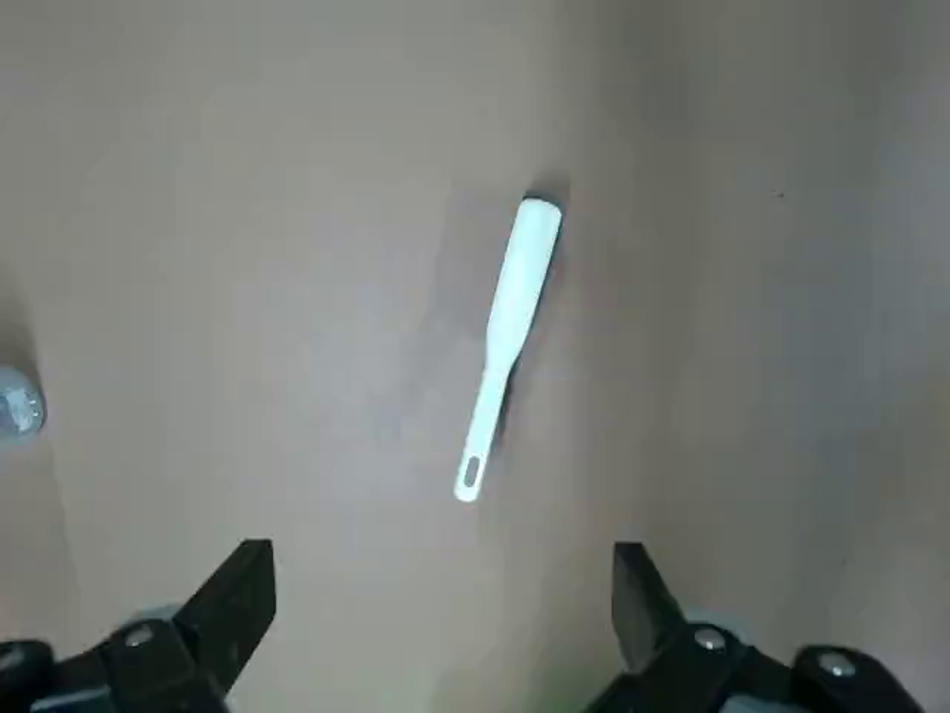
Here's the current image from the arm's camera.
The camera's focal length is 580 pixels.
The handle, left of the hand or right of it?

right

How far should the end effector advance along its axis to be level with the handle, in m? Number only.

0.376

